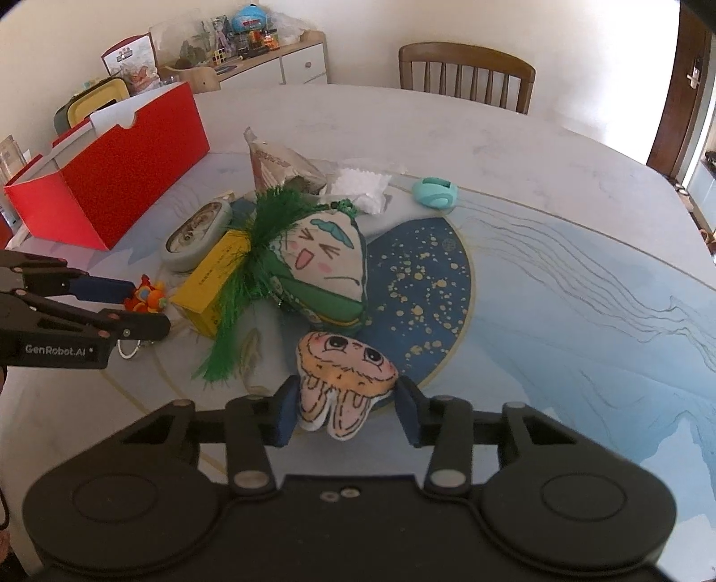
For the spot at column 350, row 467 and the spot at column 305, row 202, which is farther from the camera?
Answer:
The spot at column 305, row 202
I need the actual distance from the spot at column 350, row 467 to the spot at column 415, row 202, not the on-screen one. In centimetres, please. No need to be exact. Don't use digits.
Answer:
Twenty-two centimetres
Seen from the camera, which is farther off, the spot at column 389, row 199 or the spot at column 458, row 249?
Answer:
The spot at column 389, row 199
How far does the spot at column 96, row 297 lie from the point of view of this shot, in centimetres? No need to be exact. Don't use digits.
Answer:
Twenty centimetres
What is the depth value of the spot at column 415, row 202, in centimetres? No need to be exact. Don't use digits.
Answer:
Twenty-eight centimetres
